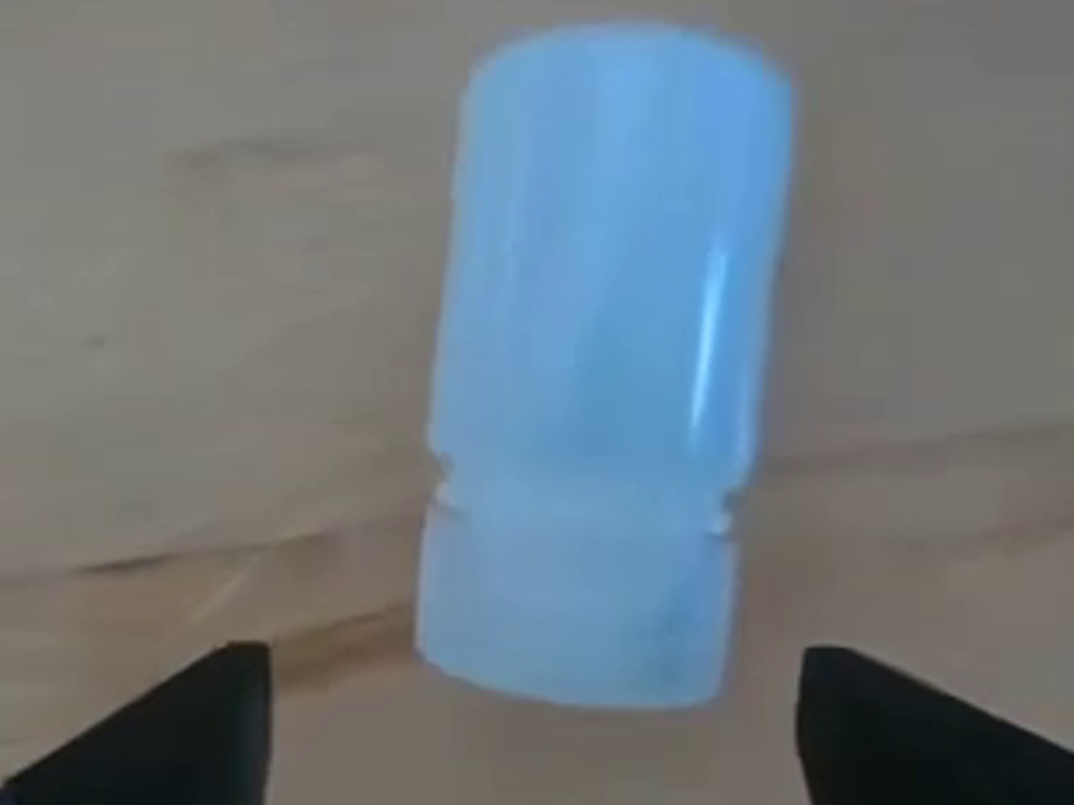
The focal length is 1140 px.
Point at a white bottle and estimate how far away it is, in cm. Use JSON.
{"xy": [599, 362], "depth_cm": 10.9}
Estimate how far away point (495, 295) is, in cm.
11.3
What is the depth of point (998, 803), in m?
0.074
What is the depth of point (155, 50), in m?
0.138
